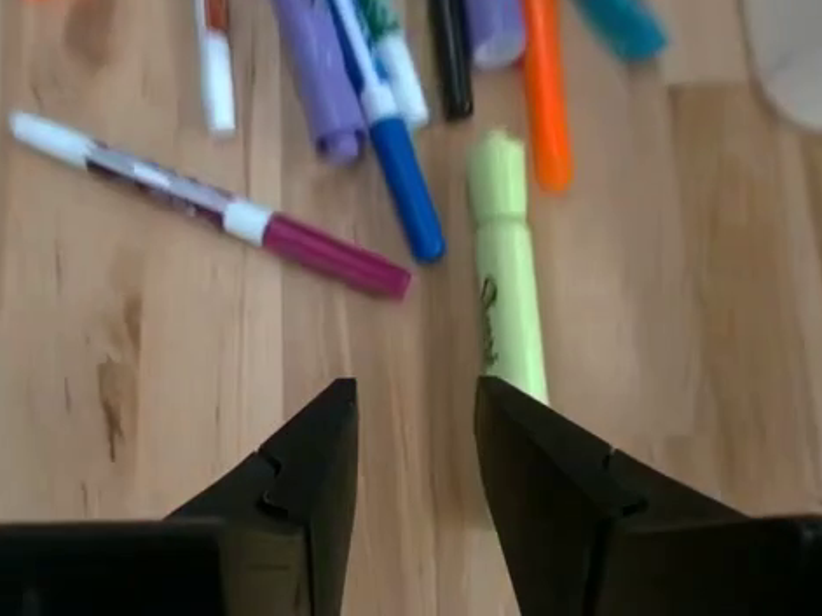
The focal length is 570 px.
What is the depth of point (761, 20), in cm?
19.0
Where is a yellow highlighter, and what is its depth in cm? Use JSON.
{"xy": [505, 283], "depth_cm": 16.5}
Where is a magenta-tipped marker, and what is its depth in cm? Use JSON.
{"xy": [210, 201], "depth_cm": 17.4}
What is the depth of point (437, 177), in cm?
18.6
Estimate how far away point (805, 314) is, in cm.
18.1
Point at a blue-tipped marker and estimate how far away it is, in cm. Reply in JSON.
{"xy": [393, 173], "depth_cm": 17.7}
